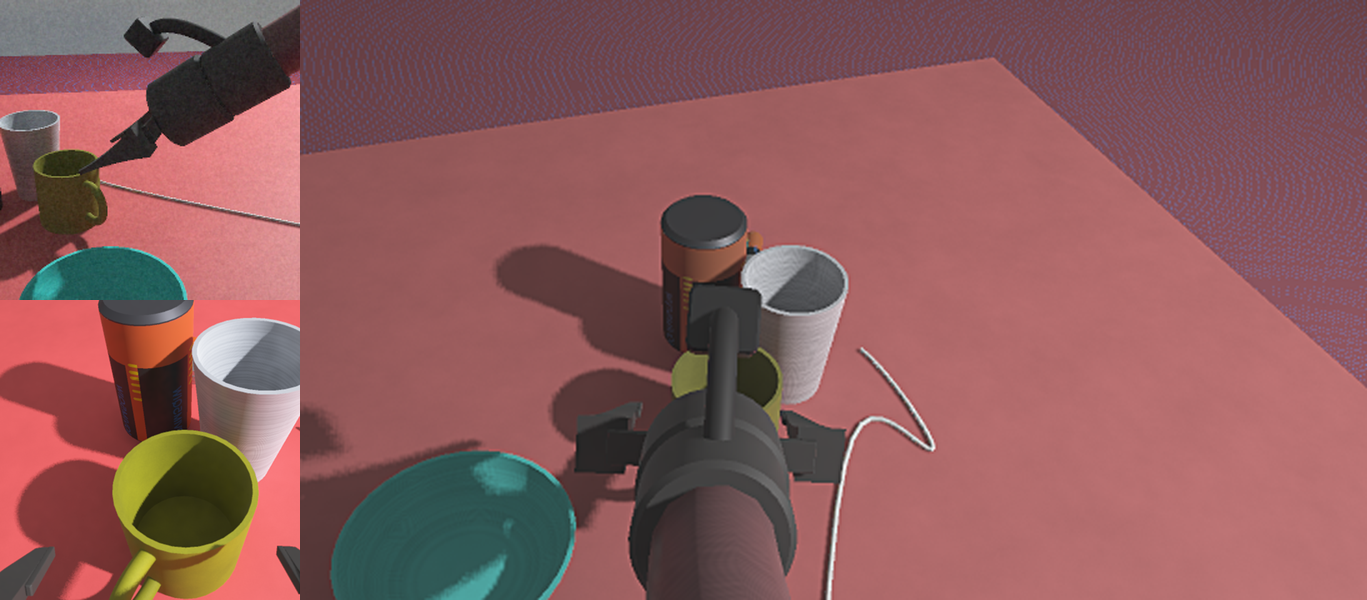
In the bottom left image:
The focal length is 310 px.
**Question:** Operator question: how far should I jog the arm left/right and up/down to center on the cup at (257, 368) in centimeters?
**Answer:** right by 6.9cm and up by 6.7cm

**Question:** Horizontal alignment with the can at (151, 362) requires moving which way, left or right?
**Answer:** left

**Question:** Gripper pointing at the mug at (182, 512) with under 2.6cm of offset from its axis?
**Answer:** no

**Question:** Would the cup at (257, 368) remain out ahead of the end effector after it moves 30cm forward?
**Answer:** no

